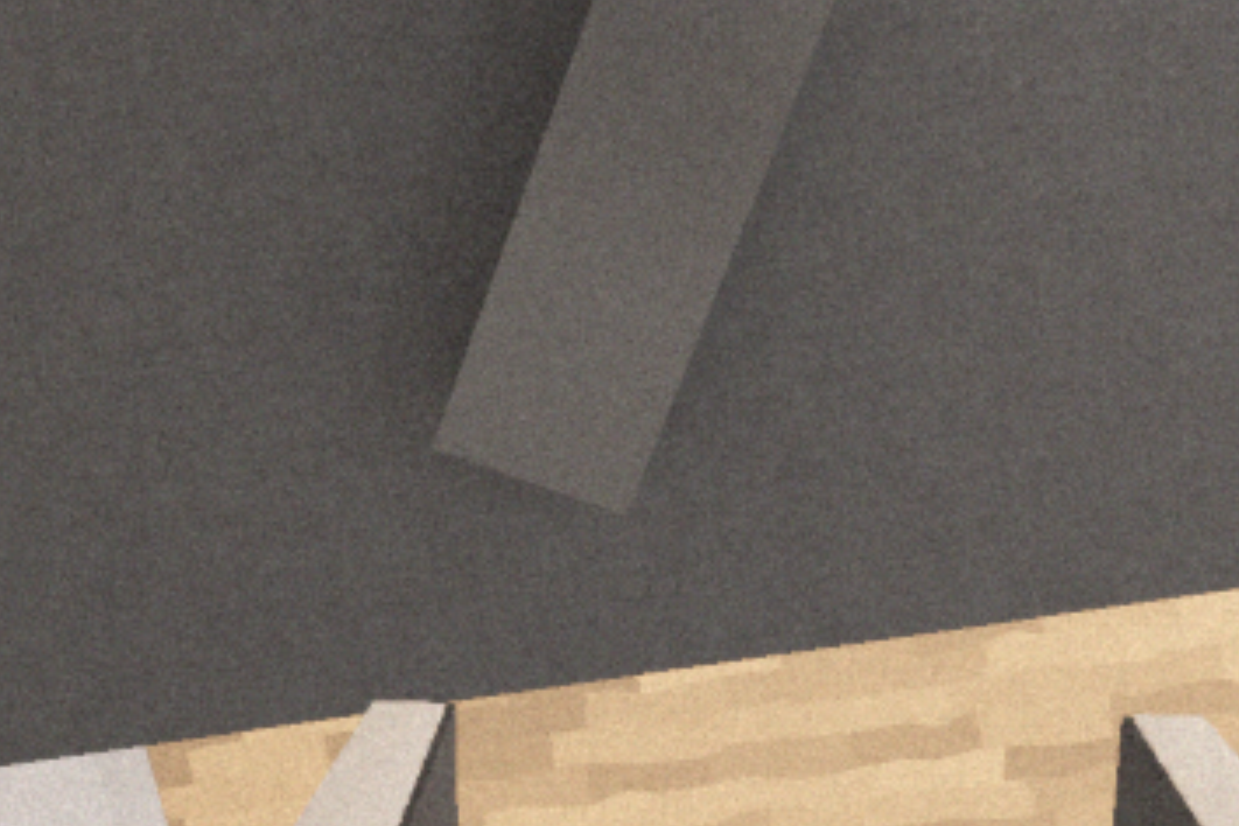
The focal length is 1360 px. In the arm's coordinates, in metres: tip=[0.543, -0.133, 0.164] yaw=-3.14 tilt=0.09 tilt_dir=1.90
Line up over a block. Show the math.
Block: at (635, 201)
Going straight down, the gripper lands at: (716, 275)
Gap right in the picture ≈ -0.021 m
Gap up in the picture ≈ 0.025 m
Picture right, in the arm's axes = (cos(yaw), sin(yaw)) = (cos(-3.14), sin(-3.14)) = (-1.000, -0.002)
Picture up, in the arm's axes = (-sin(yaw), cos(yaw)) = (0.002, -1.000)
Move = gap right × picture right + gap up × picture up = -0.021 × (-1.000, -0.002) + 0.025 × (0.002, -1.000) = (0.021, -0.025) m
New position = tip + move = (0.543, -0.133) + (0.021, -0.025) = (0.564, -0.158) m
Length of the move = √(0.021² + (-0.025)²) = 0.033 m
Lined up to begin with (within 0.02 m)? 0.033 ≥ 0.02, so no
